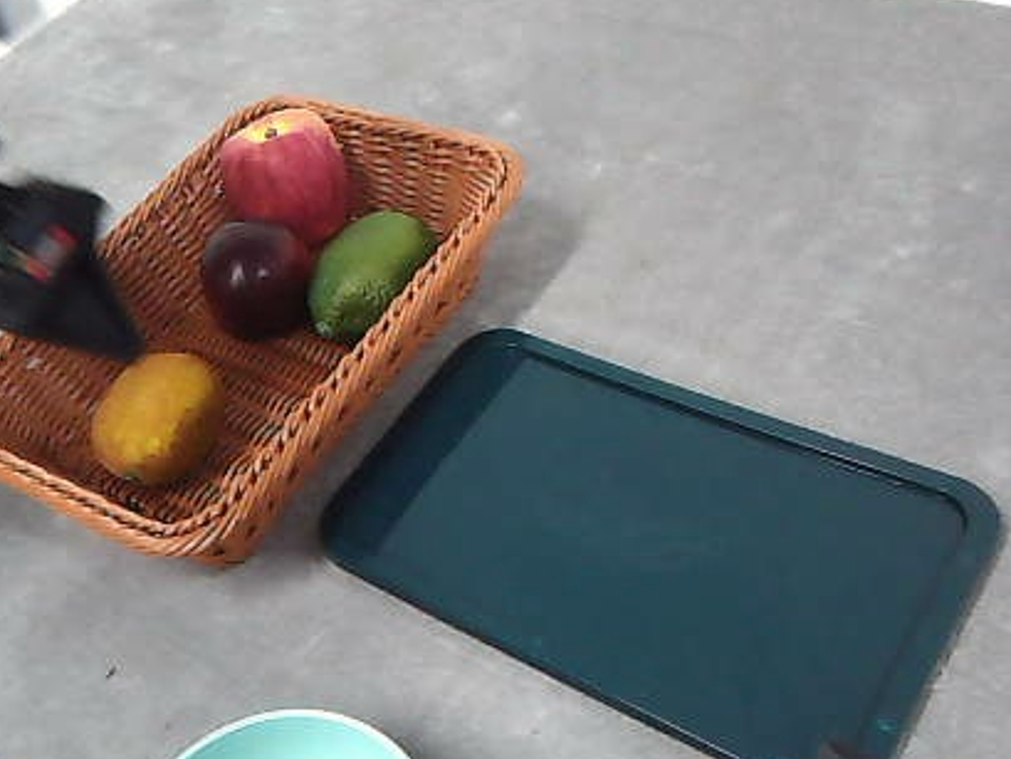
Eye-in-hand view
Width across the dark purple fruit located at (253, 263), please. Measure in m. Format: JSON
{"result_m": 0.055}
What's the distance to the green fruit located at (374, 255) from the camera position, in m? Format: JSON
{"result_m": 0.557}
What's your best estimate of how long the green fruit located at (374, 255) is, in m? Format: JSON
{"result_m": 0.075}
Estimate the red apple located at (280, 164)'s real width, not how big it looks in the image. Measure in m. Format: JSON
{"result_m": 0.066}
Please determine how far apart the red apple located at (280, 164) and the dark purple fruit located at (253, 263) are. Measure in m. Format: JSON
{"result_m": 0.066}
